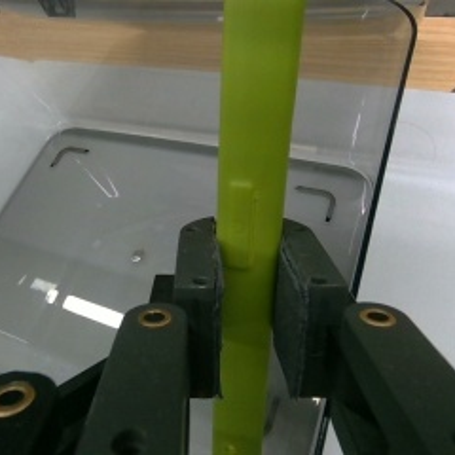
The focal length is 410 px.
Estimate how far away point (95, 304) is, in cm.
22.1
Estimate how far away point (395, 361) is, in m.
0.059
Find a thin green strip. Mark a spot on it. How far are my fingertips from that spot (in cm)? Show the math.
Where the fingertips would meet: at (240, 250), depth ≈ 11.2 cm
Thin green strip: at (262, 31), depth ≈ 7.3 cm
Forward = object depth − fingertip depth = 7.3 − 11.2 = -3.9 cm
Right of the fingertips ≈ 0.1 cm
Down from the fingertips ≈ -4.2 cm
Straight-line distance = √(forward² + right² + down²) = √((-3.9)² + 0.1² + (-4.2)²) = 5.7 cm
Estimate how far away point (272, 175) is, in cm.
8.4
